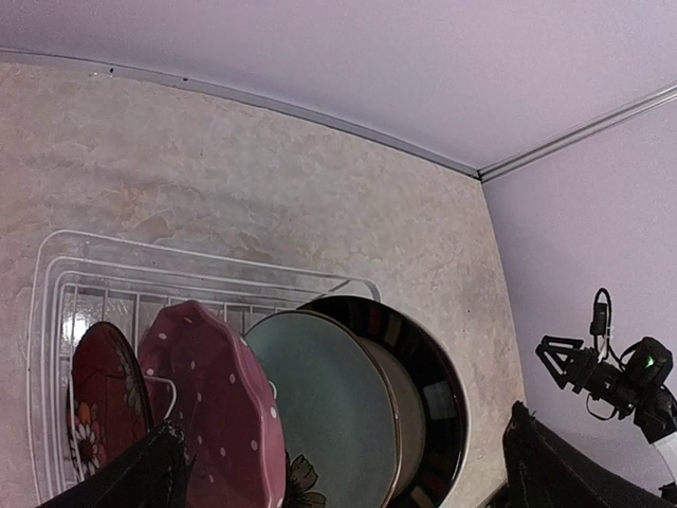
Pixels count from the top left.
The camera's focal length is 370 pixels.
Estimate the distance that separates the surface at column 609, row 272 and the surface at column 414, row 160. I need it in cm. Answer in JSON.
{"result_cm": 52.8}
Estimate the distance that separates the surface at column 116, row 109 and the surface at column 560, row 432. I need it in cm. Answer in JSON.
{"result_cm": 110.9}
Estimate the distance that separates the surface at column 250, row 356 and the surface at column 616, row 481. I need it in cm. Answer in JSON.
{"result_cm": 18.9}
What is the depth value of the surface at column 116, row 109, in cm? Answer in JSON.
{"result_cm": 35.2}
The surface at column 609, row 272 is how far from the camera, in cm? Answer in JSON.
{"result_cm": 70.8}
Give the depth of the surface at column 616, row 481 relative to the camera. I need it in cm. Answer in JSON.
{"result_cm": 5.2}
